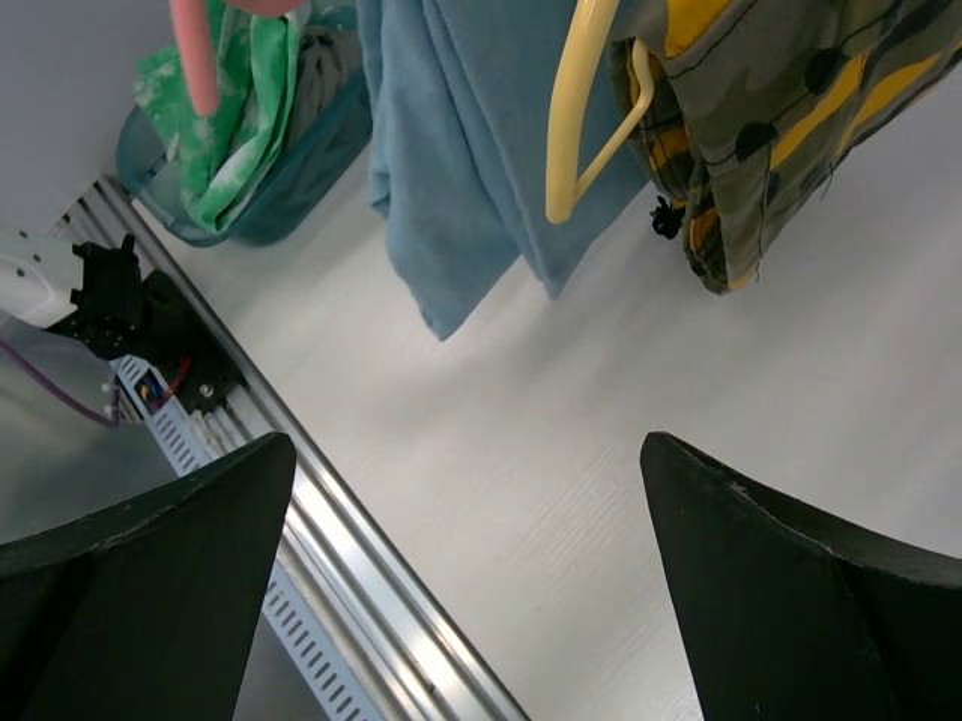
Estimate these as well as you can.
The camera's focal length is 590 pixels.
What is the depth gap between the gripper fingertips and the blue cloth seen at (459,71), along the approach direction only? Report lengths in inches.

7.0 inches along the approach axis.

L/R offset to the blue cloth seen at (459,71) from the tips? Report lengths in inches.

0.2 inches left.

